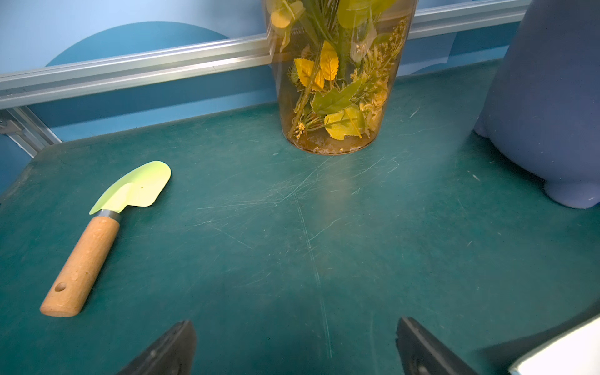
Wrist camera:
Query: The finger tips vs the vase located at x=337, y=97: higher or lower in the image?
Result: Lower.
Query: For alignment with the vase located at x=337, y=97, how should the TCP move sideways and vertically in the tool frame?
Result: Right 1.6 inches, up 2.9 inches.
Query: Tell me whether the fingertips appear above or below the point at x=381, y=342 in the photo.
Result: Above.
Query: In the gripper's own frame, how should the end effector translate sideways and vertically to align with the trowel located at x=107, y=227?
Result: Left 6.8 inches, down 1.0 inches.
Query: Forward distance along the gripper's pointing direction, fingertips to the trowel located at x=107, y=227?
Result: Approx. 3.8 inches.
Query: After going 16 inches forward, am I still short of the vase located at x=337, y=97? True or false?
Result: False.
